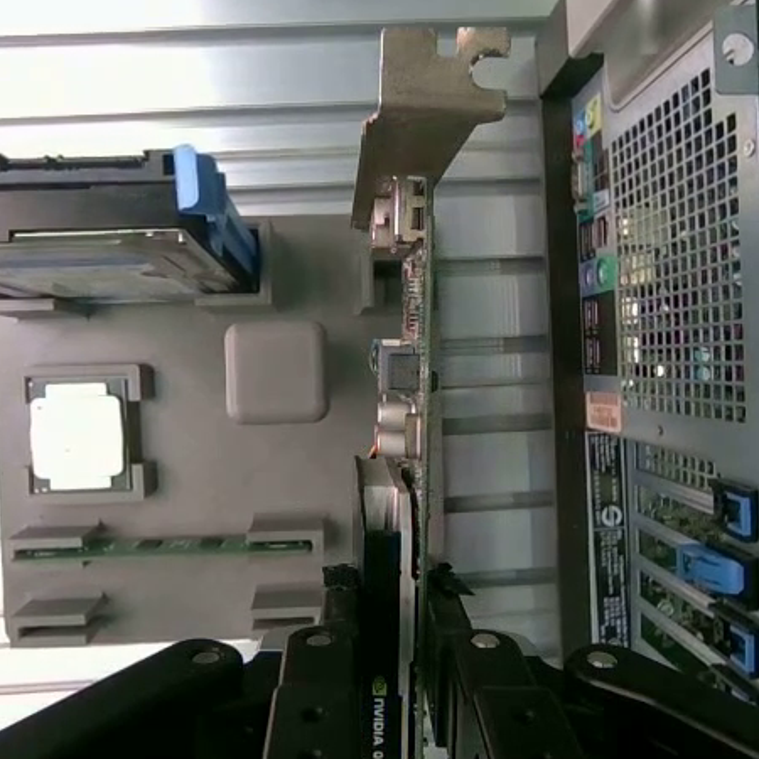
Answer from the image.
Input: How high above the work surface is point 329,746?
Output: 26.0 centimetres
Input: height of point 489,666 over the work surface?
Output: 23.9 centimetres
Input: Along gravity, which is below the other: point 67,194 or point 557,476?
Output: Point 557,476
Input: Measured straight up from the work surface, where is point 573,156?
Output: 2.3 centimetres
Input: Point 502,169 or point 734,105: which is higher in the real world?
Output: Point 734,105
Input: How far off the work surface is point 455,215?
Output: 0.0 centimetres
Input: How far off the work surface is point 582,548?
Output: 1.6 centimetres
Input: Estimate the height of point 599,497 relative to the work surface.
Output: 1.7 centimetres
